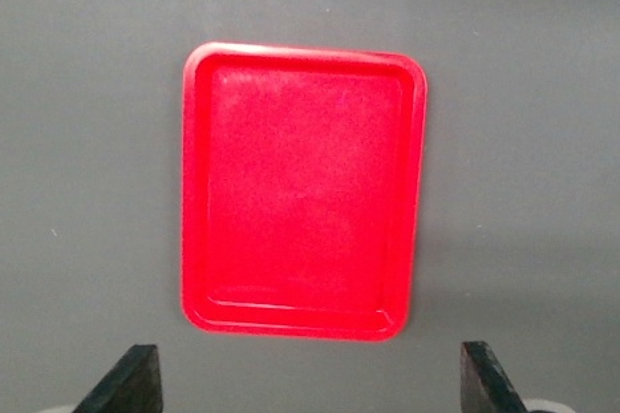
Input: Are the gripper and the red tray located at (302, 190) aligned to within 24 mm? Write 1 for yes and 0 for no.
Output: 0
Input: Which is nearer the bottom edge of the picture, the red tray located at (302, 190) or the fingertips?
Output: The fingertips
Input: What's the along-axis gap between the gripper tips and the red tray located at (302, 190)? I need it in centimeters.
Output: Roughly 44.3 cm
